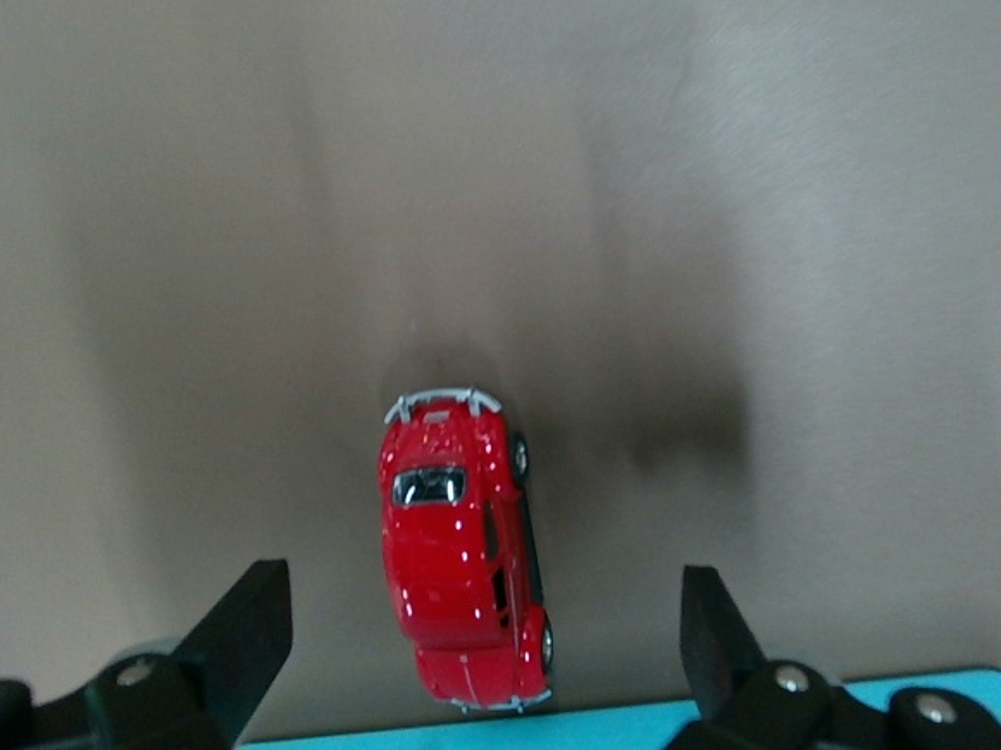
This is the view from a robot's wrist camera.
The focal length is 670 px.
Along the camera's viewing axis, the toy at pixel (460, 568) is 7.8 in out.
